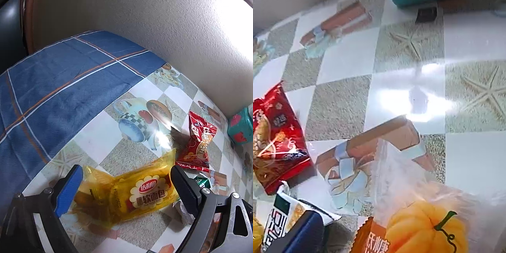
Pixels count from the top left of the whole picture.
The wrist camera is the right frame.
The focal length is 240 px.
depth to the pumpkin bread packet @ column 426, row 240 (millimetres)	104
point column 488, row 202 observed depth (millimetres)	106
closer one (point column 458, row 205, point column 500, row 92)	point column 458, row 205
depth reading for point column 364, row 251 (millimetres)	121
the pumpkin bread packet @ column 426, row 240 / point column 389, row 189 distance (millimetres)	35
camera-to-point column 290, row 98 distance (millimetres)	257
depth order point column 389, row 189 vs point column 502, row 121 - farther	point column 502, row 121
